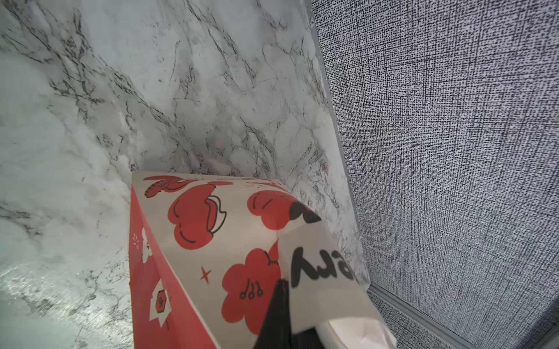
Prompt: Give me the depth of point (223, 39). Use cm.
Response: 26.9 cm

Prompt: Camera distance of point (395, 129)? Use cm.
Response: 43.2 cm

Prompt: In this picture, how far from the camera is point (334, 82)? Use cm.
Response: 43.9 cm

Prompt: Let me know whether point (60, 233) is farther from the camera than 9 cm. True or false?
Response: true

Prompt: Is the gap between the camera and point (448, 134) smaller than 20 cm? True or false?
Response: false

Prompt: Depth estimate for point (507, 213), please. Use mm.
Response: 385 mm

